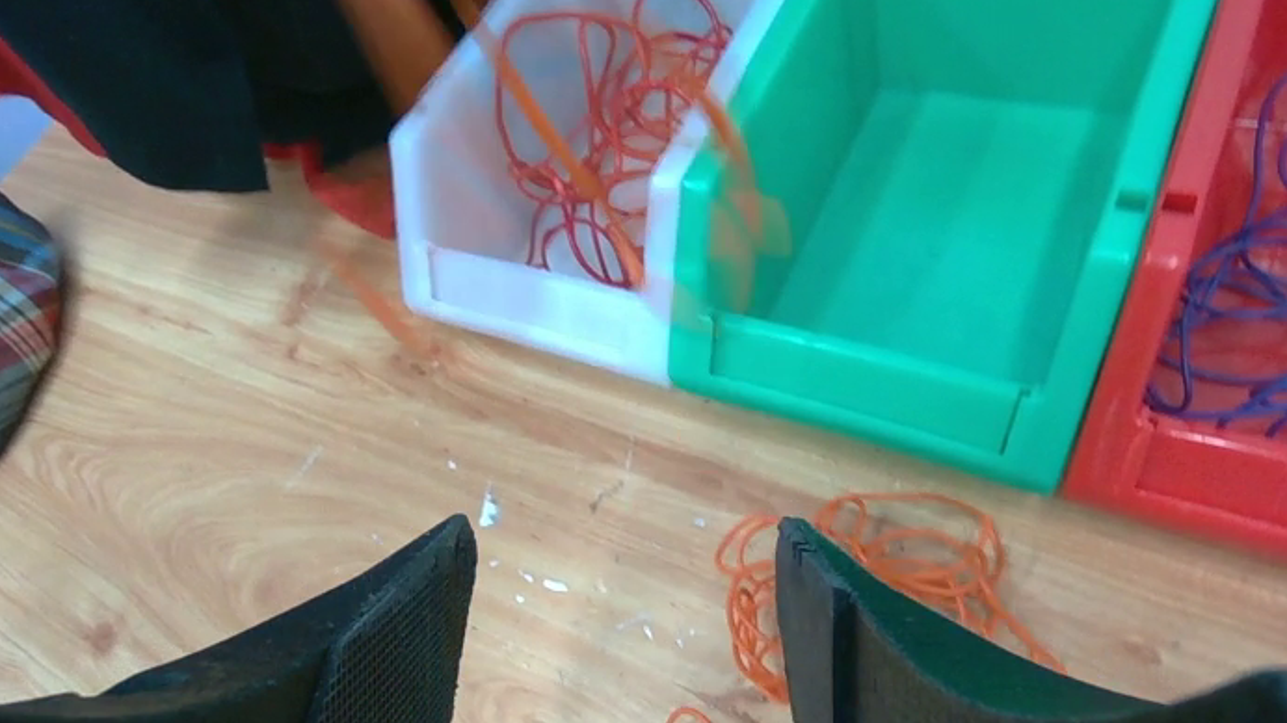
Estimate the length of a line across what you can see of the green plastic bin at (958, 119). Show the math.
Real span ≈ 11.5 cm
Opposite edges: (745, 134), (1138, 246)
Apparent span = √((1138 - 745)² + (246 - 134)²) = 409 px
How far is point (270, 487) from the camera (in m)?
0.33
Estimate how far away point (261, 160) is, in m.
0.26
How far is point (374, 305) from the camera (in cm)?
36.7
